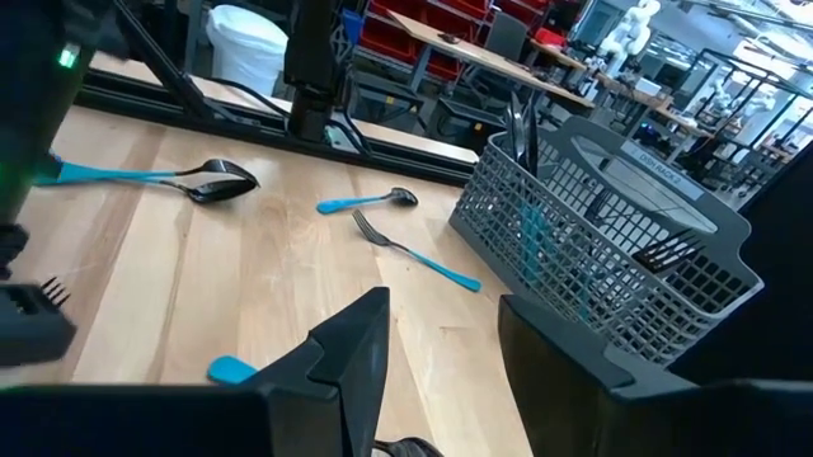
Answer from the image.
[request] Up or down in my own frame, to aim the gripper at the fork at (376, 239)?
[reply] down
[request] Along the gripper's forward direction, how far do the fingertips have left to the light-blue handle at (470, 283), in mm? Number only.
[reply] 338
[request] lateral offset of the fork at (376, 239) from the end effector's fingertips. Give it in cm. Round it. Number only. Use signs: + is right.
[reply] -5
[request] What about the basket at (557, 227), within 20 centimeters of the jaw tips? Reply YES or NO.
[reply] NO
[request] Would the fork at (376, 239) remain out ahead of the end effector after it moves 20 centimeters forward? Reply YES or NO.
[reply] YES
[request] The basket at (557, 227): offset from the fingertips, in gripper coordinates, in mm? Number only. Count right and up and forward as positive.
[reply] [154, -104, 335]
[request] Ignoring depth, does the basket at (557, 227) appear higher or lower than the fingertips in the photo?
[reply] higher
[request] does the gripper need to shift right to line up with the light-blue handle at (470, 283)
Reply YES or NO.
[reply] YES
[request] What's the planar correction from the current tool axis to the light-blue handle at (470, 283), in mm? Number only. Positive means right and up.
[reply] [62, -175]
